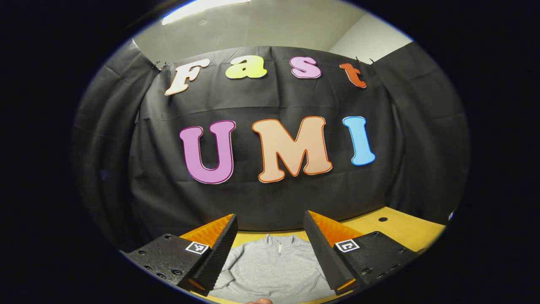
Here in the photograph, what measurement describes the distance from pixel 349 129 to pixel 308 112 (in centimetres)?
23.6

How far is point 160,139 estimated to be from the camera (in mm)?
557

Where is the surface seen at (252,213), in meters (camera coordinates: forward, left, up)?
(0.586, 0.085, -0.325)

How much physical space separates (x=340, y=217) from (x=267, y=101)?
2.479ft

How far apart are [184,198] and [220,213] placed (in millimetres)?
214

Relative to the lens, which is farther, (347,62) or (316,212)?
(347,62)

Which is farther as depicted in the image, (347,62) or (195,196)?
(347,62)

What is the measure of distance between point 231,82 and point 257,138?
1.299 feet

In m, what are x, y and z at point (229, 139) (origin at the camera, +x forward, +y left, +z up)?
(0.566, 0.176, 0.074)

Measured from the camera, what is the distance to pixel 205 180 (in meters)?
0.569

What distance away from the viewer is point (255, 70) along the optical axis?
24.85 inches

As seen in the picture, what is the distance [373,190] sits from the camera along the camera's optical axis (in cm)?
55.4

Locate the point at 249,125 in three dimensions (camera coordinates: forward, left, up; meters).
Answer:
(0.591, 0.093, 0.146)

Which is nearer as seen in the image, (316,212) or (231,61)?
(316,212)

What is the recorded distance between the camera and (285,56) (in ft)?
2.127

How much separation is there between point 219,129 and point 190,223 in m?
0.594

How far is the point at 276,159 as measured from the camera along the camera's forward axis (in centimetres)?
57.8

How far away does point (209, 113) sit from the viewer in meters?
0.589

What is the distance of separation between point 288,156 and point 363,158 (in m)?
0.403

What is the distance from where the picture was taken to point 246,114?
596 mm

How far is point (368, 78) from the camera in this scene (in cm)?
64.6
